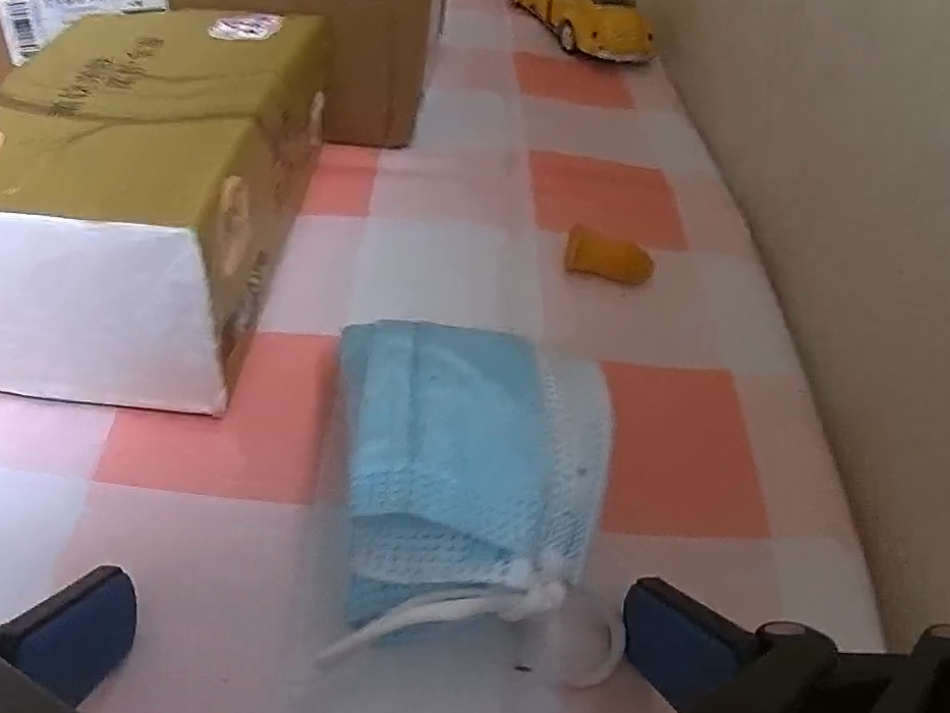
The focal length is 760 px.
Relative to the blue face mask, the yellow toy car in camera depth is farther.
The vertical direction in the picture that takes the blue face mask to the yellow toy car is up.
